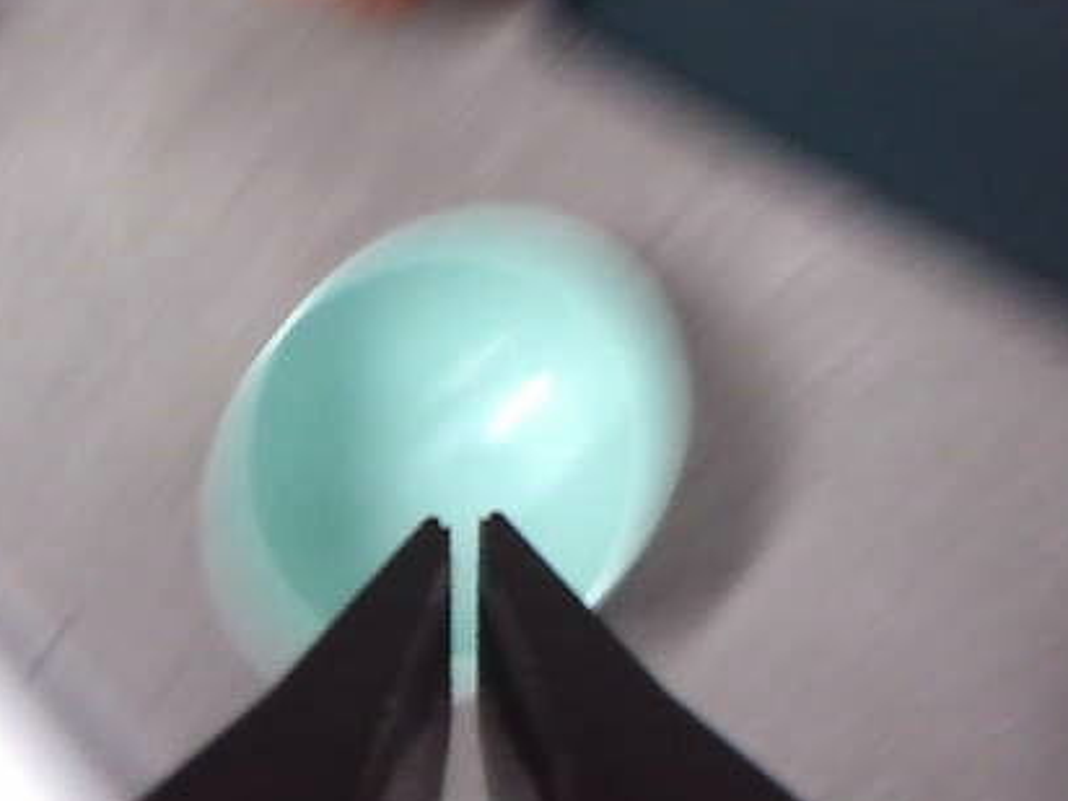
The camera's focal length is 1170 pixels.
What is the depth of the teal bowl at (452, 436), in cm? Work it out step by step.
Physical size ≈ 16.6 cm
Edges: (217, 599), (668, 304)
Size in the image = √((668 - 217)² + (599 - 304)²) = 539 px
Depth = focal length × physical size / size in the image = 1170 × 16.6 / 539 = 36.0 cm
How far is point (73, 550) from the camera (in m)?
0.378
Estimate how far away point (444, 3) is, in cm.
43.7
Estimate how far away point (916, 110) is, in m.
0.363
